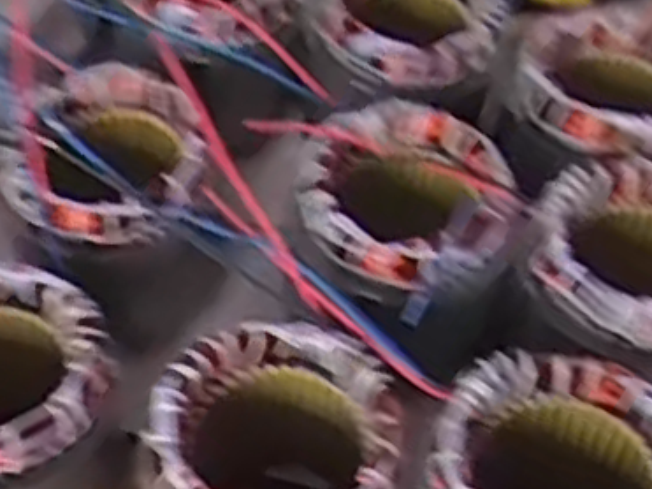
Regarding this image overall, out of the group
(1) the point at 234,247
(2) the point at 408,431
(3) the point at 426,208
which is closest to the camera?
(2) the point at 408,431

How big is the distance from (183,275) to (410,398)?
208 millimetres

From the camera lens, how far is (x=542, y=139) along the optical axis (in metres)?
0.82

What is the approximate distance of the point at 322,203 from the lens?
699 millimetres

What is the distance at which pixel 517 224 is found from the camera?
739 mm

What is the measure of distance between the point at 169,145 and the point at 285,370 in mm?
205

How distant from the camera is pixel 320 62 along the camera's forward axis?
855 millimetres

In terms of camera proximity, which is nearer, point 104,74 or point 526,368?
point 526,368

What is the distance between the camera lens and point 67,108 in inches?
30.11

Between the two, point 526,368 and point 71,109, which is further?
point 71,109

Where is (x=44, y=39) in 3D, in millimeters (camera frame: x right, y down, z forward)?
(-239, -174, 908)

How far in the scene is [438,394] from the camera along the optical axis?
2.051 ft

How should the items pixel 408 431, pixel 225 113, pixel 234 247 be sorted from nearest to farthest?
pixel 408 431, pixel 234 247, pixel 225 113

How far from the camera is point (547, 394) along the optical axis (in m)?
0.65

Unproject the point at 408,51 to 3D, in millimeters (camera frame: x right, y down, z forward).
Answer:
(61, -142, 799)

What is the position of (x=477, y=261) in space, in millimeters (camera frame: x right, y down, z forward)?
(97, 11, 703)

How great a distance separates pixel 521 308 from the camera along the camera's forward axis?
0.72 metres

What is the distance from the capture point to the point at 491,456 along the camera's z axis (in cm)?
75.1

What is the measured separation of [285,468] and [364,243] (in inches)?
6.84

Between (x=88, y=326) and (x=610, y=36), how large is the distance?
482 mm

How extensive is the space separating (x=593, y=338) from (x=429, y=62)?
23.9 cm

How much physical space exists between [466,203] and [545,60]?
0.12m
